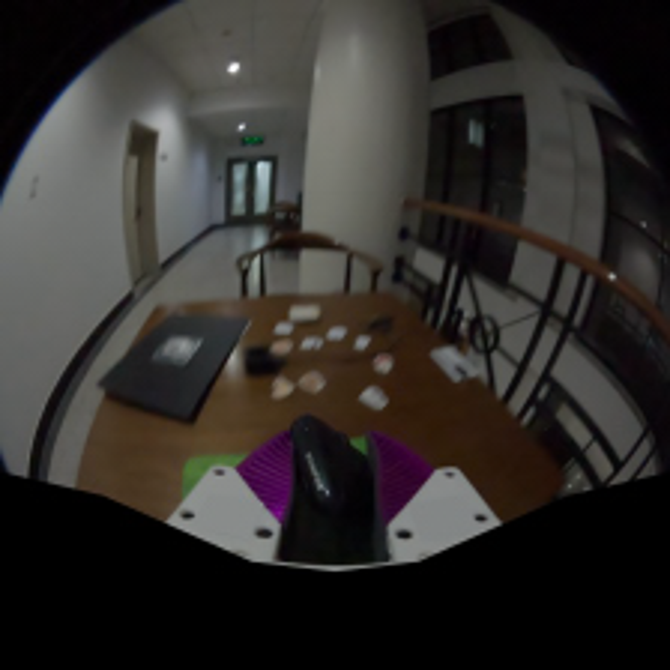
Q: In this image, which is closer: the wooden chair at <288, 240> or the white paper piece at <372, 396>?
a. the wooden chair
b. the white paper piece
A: b
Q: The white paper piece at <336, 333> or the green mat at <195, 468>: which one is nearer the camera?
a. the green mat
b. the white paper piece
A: a
